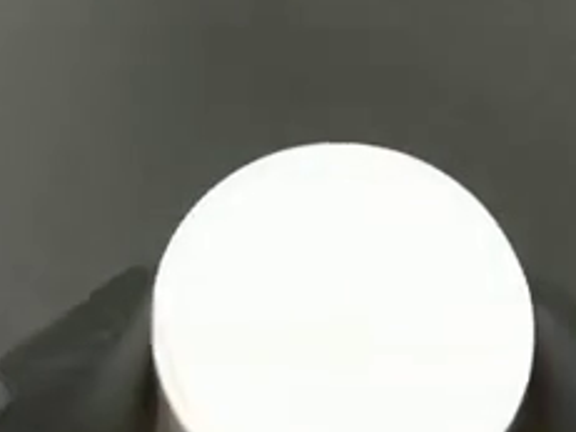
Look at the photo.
Operator: What depth does the camera see point column 499, row 173 at?
Robot: 0.176 m.
Operator: Depth of point column 312, row 280 from the viewer?
Robot: 0.099 m.
Operator: Tell me how far into the scene the orange bottle at pixel column 342, row 328 sits, measured from the camera.
Robot: 0.096 m.
Operator: Looking at this photo, what's the depth of point column 534, row 76?
Robot: 0.186 m.
